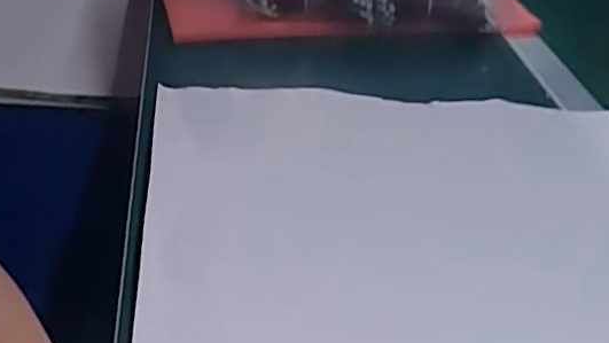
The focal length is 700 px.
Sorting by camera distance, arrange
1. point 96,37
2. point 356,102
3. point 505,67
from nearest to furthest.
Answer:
point 356,102 < point 505,67 < point 96,37

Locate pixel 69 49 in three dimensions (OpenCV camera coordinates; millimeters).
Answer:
(-412, -213, 1236)

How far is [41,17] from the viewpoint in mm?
1248

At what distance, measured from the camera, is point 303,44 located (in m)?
0.662

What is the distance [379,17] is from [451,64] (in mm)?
88

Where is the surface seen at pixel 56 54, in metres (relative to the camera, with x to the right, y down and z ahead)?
(-0.437, -0.207, 1.244)

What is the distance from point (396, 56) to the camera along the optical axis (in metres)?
0.647

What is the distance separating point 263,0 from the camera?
2.071 ft

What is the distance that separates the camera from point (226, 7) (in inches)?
25.10

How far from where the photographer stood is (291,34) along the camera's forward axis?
65.5 centimetres

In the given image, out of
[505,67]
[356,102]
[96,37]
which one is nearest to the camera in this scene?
[356,102]

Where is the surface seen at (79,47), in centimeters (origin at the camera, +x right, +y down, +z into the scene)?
(-39.1, -21.6, 122.7)

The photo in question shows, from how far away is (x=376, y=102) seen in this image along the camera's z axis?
549 mm

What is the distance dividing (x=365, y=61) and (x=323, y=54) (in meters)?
0.040

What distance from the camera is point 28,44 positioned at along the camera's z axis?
127.0 cm

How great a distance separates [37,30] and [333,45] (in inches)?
30.78

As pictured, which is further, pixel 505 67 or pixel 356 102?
pixel 505 67

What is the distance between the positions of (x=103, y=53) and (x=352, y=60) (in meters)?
0.688

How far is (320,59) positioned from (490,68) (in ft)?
0.522

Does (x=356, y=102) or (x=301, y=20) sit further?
(x=301, y=20)

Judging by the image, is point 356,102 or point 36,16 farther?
point 36,16

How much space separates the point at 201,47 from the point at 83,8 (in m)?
0.613

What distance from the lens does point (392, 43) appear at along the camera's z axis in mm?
660
